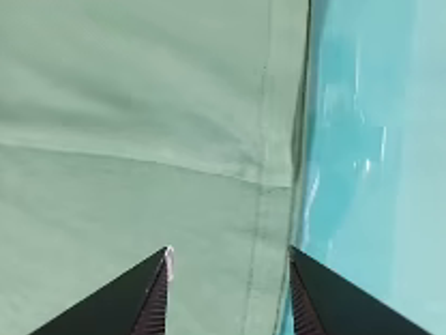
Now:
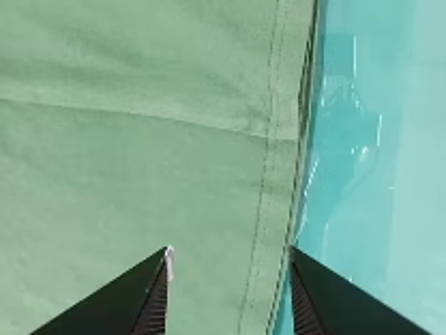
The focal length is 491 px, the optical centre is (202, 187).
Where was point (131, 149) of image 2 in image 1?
[127, 193]
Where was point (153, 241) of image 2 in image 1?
hidden
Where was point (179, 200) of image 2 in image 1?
[174, 243]
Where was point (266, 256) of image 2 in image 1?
[262, 299]
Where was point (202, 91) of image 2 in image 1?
[196, 137]
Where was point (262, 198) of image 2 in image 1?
[256, 242]
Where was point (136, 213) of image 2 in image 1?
[132, 255]
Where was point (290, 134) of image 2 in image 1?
[283, 180]
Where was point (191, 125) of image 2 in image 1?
[186, 170]
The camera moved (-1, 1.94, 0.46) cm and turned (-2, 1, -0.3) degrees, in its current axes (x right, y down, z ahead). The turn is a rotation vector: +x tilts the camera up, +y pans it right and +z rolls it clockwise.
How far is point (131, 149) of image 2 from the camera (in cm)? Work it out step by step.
In image 1: (127, 193)
Lens distortion: small
With the camera's turn undone = (127, 193) rotated by (2, -1, 0.3) degrees = (118, 175)
Shift in y = 175 - 149 = 26 px
Pixels from centre = 175 - 187 = -12 px
Depth = (focal length · move down - pixels from centre · move ahead) / shift = (491 · 1.94 - (-12) · 0.46) / 26 = (952.54 - (-5.52)) / 26 = 958.06 / 26 = 36.8 cm
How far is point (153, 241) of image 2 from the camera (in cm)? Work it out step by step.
In image 1: hidden, so can't triangulate
Depth by eye ≈ 38.0 cm
